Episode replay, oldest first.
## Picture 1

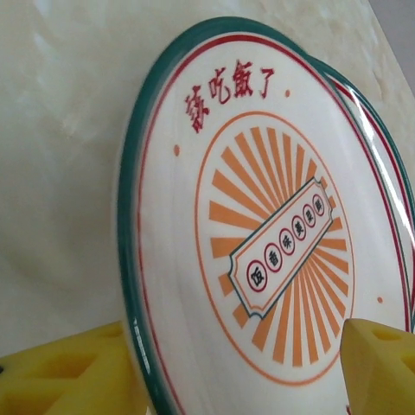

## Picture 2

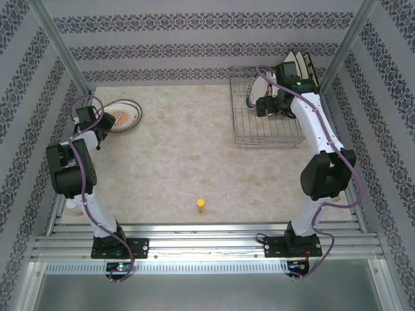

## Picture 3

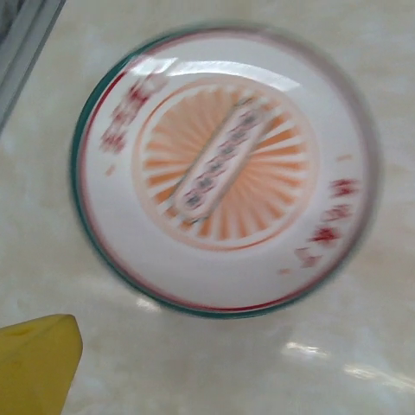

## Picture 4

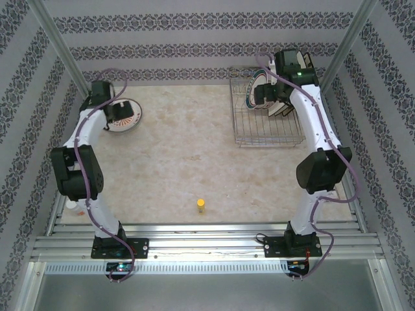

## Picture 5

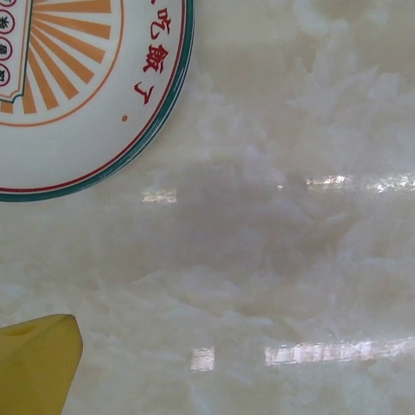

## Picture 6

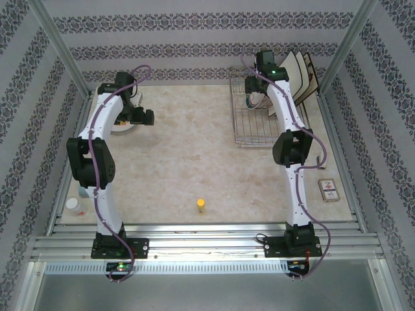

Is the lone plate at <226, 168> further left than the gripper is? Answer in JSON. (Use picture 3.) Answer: {"value": true}
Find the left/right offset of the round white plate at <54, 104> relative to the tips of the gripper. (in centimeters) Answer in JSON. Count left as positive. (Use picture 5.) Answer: {"left_cm": 11.4}
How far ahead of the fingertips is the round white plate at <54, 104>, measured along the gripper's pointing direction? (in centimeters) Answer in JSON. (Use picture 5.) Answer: {"value_cm": 13.3}
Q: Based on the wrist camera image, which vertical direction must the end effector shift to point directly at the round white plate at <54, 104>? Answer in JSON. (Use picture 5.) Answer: {"value": "up"}
